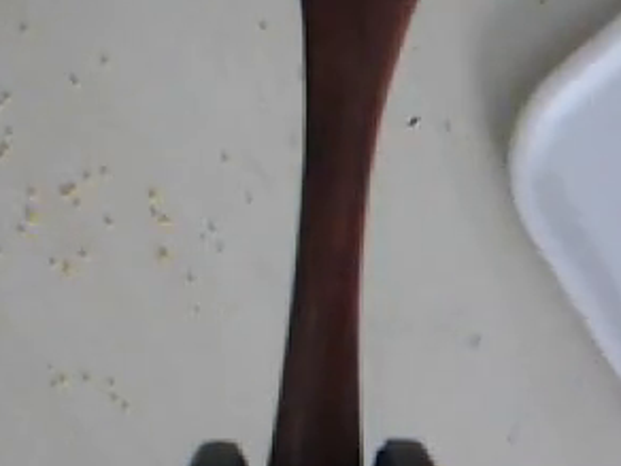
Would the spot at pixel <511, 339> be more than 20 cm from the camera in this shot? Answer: yes
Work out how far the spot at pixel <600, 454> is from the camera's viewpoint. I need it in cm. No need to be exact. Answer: 36 cm
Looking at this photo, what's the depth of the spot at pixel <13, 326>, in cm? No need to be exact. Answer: 28 cm
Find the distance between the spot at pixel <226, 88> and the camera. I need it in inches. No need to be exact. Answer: 11 in
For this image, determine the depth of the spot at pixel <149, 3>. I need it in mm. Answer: 273 mm
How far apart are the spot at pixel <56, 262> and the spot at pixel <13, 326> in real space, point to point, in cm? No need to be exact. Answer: 2 cm
